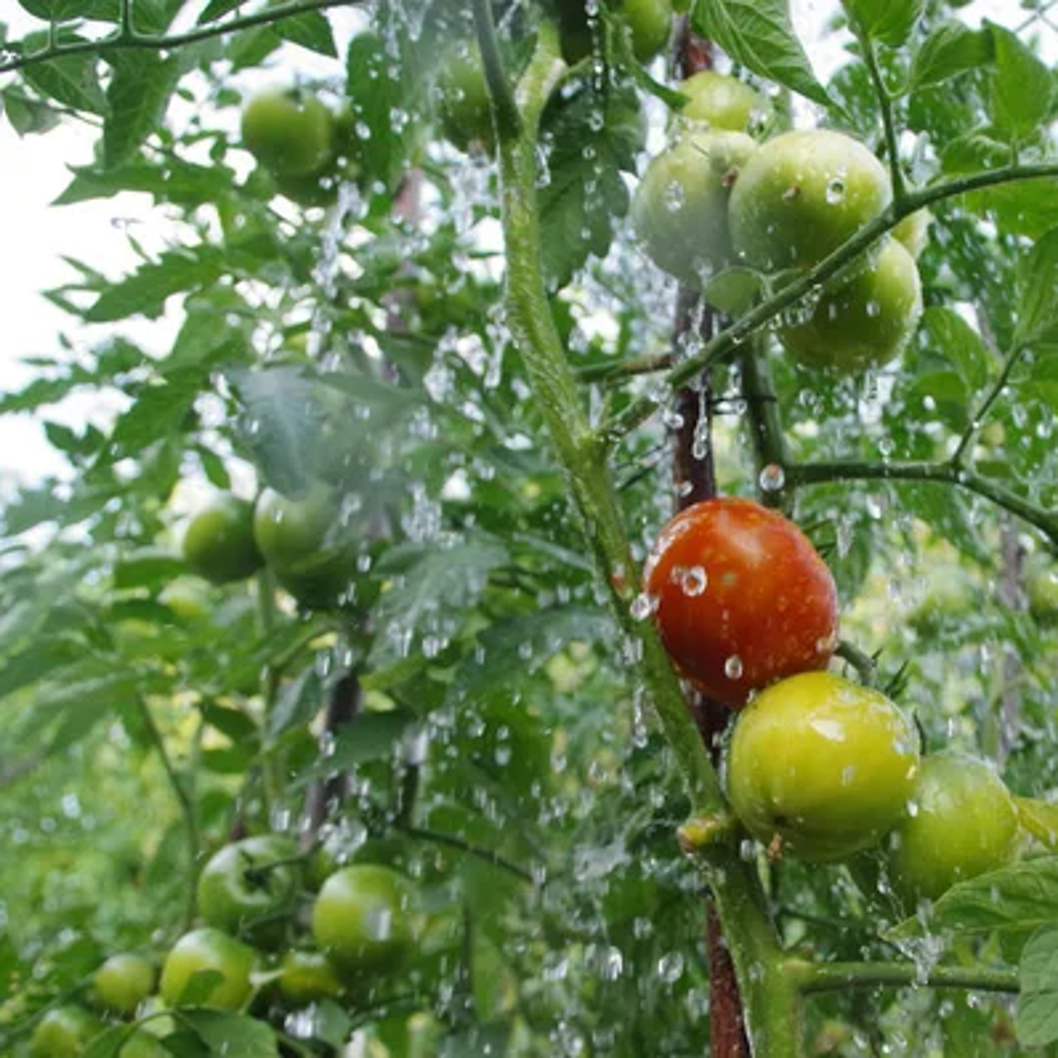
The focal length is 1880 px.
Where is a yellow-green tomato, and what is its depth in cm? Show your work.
Location: (822, 766)
Edges: (729, 785), (918, 748)
Apparent size = sqrt((918 - 729)^2 + (785 - 748)^2) = 193 px
Real size: about 6.0 cm
Distance = focal length * real size / apparent size = 1880 * 6.0 / 193 = 58.4 cm
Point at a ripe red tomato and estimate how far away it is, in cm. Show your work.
Location: (740, 599)
Edges: (681, 514), (793, 673)
Apparent size = sqrt((793 - 681)^2 + (673 - 514)^2) = 194 px
Real size: about 6.4 cm
Distance = focal length * real size / apparent size = 1880 * 6.4 / 194 = 62.0 cm
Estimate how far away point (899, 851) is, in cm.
62.4
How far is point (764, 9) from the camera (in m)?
0.533
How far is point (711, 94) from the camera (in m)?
0.728
